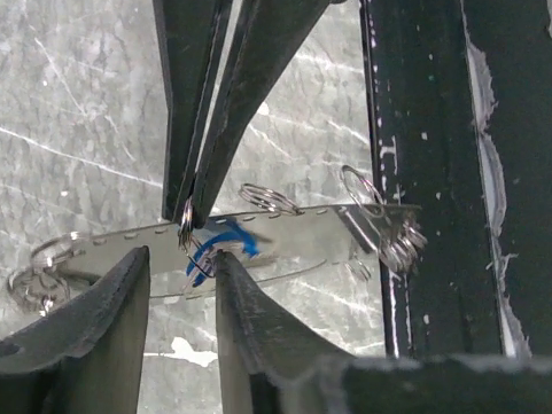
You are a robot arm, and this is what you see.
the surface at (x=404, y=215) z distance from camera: 325 mm.
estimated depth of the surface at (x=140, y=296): 124 mm.
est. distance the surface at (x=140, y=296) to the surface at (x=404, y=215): 232 mm.
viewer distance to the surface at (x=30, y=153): 368 mm.
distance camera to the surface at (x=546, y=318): 308 mm.
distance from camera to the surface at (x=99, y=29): 390 mm.
